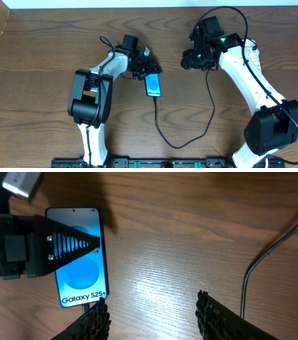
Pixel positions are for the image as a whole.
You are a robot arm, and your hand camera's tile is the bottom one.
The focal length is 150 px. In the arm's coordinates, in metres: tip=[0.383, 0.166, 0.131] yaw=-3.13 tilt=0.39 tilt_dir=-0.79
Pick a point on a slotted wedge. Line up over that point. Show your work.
Slotted wedge: pixel (70, 242)
Spot straight below the gripper: (173, 264)
Error right in the image ≈ -0.124 m
Error up in the image ≈ 0.035 m
Image right, in the arm's axes = (cos(yaw), sin(yaw)) = (cos(-3.13), sin(-3.13)) = (-1.000, -0.012)
Image up, in the arm's axes = (-sin(yaw), cos(yaw)) = (0.012, -1.000)
Move = error right * image right + error up * image up = -0.124 * (-1.000, -0.012) + 0.035 * (0.012, -1.000) = (0.124, -0.034) m
New position = tip + move = (0.383, 0.166) + (0.124, -0.034) = (0.507, 0.132) m
Distance to move = sqrt(0.124^2 + (-0.034)^2) = 0.129 m
Lined up already (within 0.02 m)? 0.129 >= 0.02, so no
